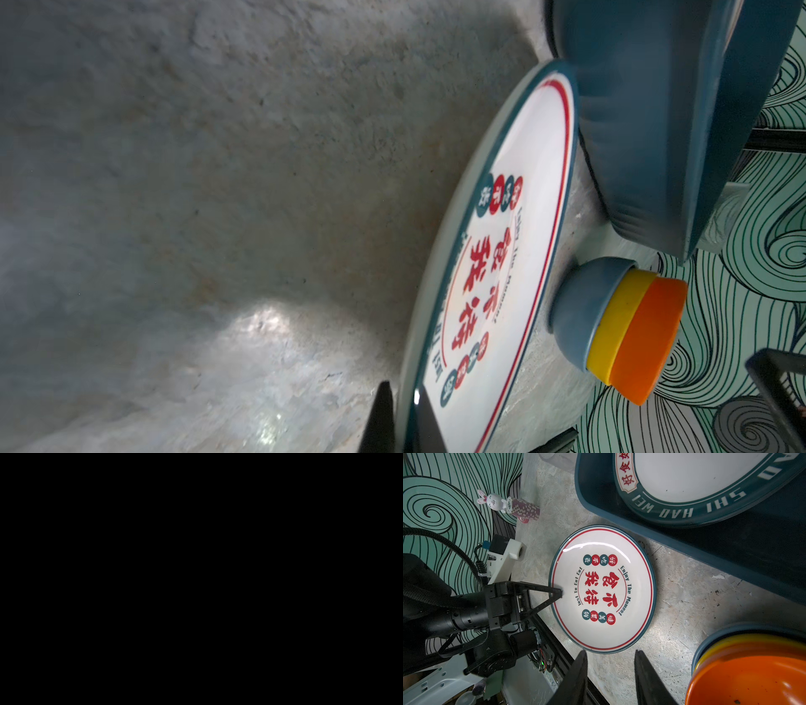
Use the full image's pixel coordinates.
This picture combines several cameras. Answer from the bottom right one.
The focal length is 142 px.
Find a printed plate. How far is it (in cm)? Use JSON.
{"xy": [602, 588], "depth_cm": 25.3}
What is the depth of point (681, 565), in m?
0.187
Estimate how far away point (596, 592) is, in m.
0.260
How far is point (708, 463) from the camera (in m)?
0.141
